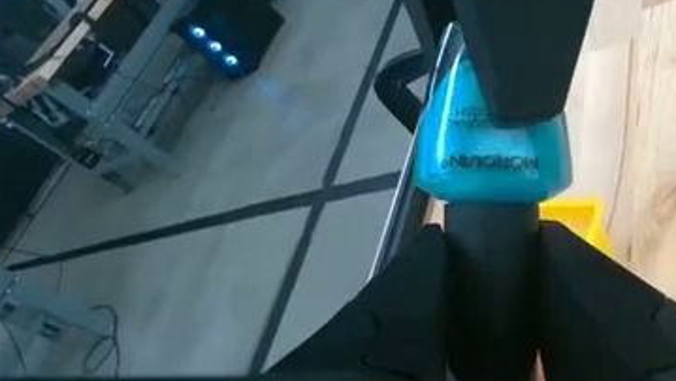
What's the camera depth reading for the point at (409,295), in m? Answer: 0.08 meters
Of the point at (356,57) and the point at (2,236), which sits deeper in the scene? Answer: The point at (2,236)
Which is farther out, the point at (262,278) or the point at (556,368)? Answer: The point at (262,278)
